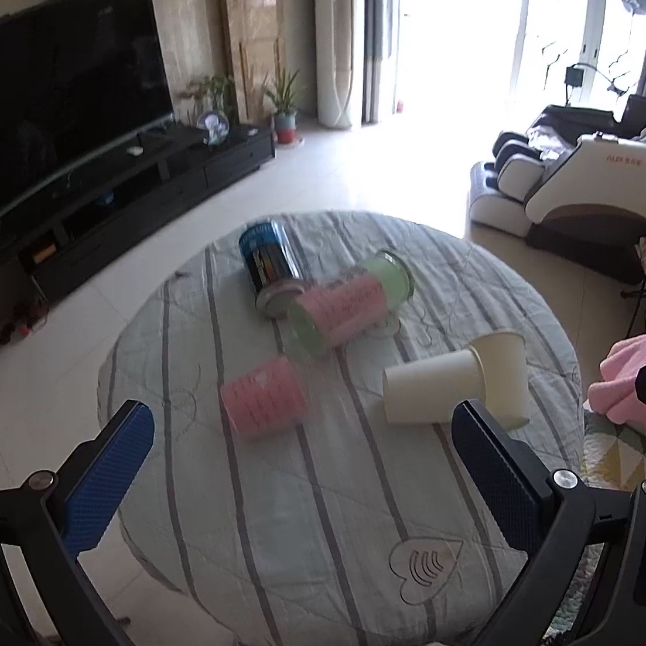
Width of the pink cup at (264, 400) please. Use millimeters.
About 66 mm.
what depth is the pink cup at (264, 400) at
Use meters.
I'd estimate 0.290 m.
